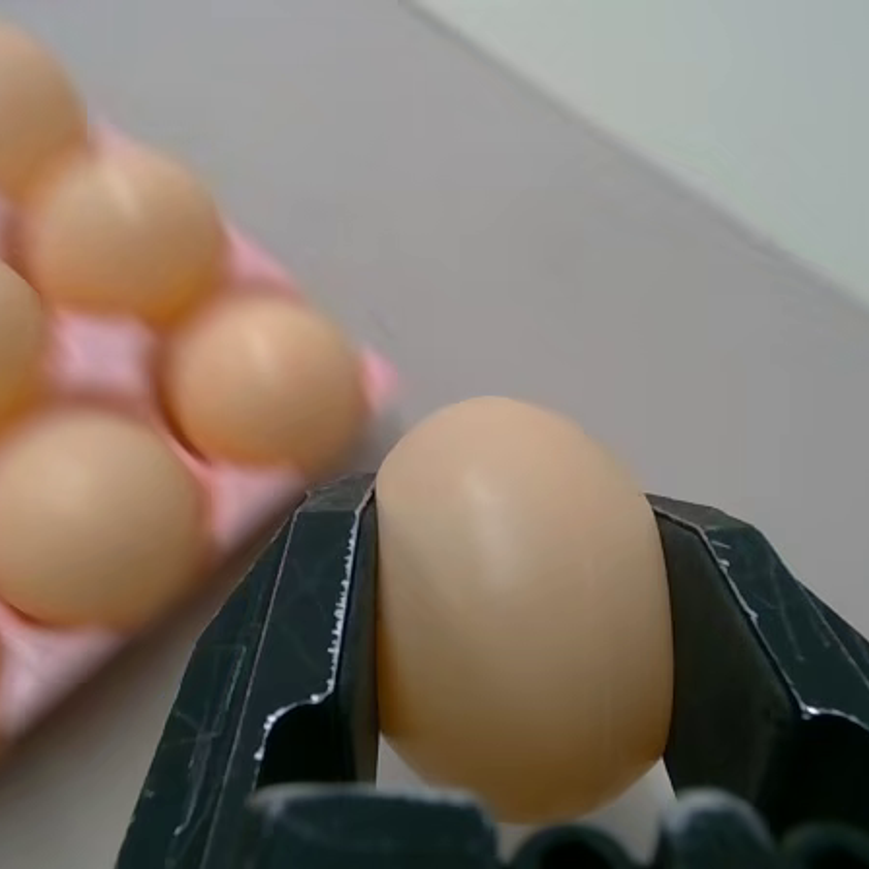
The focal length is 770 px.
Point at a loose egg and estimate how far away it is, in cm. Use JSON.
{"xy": [516, 604], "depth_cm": 7.4}
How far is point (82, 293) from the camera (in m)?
0.17
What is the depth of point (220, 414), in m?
0.16
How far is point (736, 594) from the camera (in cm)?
6.9
